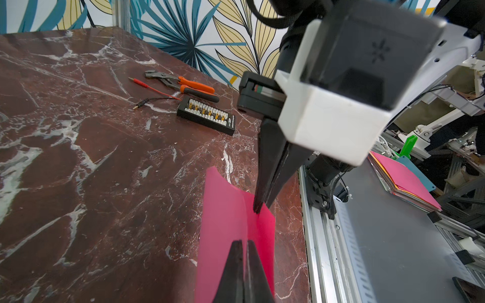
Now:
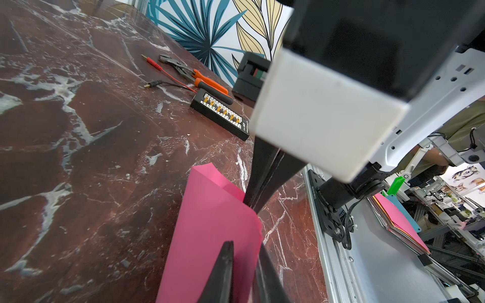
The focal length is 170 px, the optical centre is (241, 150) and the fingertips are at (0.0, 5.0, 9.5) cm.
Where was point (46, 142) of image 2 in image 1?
[63, 177]
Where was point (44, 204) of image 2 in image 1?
[70, 221]
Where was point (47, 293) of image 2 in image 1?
[80, 275]
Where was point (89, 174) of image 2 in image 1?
[97, 194]
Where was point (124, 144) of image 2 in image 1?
[120, 165]
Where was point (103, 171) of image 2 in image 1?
[107, 190]
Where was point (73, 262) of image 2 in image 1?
[93, 255]
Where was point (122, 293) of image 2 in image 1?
[128, 271]
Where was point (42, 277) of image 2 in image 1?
[76, 266]
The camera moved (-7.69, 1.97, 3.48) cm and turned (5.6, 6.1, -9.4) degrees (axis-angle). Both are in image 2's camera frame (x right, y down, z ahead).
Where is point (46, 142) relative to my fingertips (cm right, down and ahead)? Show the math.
Match in image 1: (63, 177)
Lens distortion: small
With the camera's turn undone = (63, 177) rotated by (-5.6, -6.1, 9.4) degrees = (13, 163)
Disparity in x = 13 - 46 = -33 px
Pixels from centre = 13 - 241 = -228 px
Depth = (focal length * move right - pixels from centre * move ahead) / disparity = (170 * (-7.69) - (-228) * 3.48) / (-33) = (-1307.3 - (-793.44)) / (-33) = -513.86 / (-33) = 15.6 cm
Right of the camera ≈ -18.1 cm
Down from the camera ≈ -0.7 cm
From the fingertips = (right, down, depth) - fingertips = (-18.1, -0.7, 15.6) - (0.0, 5.0, 9.5) = (-18.1, -5.7, 6.1) cm
Between the fingers? no
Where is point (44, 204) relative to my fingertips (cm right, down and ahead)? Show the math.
Match in image 1: (70, 221)
Lens distortion: small
With the camera's turn undone = (70, 221) rotated by (-5.6, -6.1, 9.4) degrees = (7, 216)
Disparity in x = 7 - 44 = -37 px
Pixels from centre = 7 - 241 = -234 px
Depth = (focal length * move right - pixels from centre * move ahead) / disparity = (170 * (-7.69) - (-234) * 3.48) / (-37) = (-1307.3 - (-814.32)) / (-37) = -492.98 / (-37) = 13.3 cm
Right of the camera ≈ -15.5 cm
Down from the camera ≈ 4.0 cm
From the fingertips = (right, down, depth) - fingertips = (-15.5, 4.0, 13.3) - (0.0, 5.0, 9.5) = (-15.5, -1.0, 3.8) cm
Between the fingers? no
